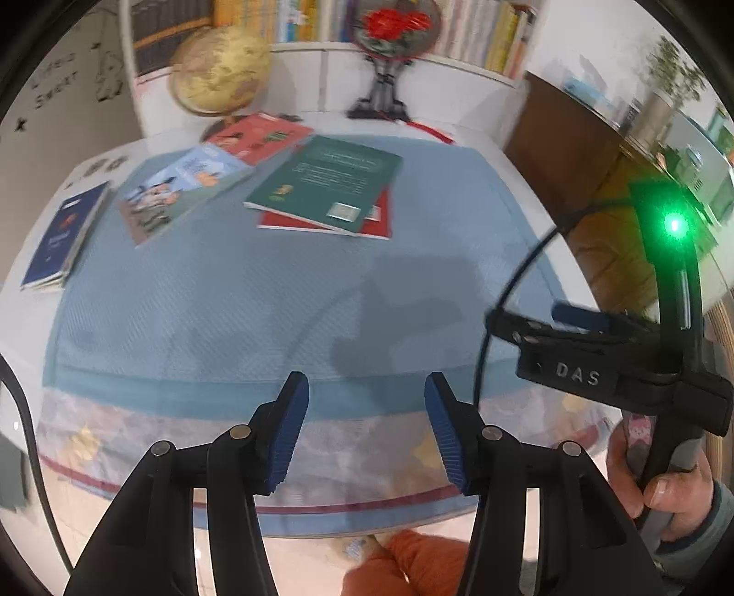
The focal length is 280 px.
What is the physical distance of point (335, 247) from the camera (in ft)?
1.061

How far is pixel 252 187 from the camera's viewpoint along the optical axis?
365mm

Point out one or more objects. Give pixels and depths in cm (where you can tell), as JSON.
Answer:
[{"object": "green book", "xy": [328, 183], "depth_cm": 37.2}, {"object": "blue mat", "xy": [284, 302], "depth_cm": 27.9}, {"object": "light blue picture book", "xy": [181, 190], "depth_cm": 34.6}, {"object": "orange-red book", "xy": [259, 135], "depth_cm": 44.6}, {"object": "globe", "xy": [220, 73]}, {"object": "red book", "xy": [380, 220], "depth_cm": 35.4}]

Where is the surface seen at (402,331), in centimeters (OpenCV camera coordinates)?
(3.8, 2.6, 27.9)

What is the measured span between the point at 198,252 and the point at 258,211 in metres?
0.097

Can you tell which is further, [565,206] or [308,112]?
[308,112]

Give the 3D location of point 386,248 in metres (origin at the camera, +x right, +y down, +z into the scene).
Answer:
(0.027, -0.068, 0.332)

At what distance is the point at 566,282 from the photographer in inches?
14.17

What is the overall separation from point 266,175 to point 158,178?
21.1cm

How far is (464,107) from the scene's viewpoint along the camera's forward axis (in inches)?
22.27

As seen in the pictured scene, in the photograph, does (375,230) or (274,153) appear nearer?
(375,230)

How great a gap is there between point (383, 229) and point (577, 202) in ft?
1.443

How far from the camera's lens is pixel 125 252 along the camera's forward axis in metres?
0.283

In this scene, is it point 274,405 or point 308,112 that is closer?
point 274,405

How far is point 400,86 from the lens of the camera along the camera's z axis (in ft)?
1.690

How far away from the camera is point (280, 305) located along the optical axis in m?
0.277

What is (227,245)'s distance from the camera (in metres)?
0.307

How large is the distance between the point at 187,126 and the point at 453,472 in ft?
2.712
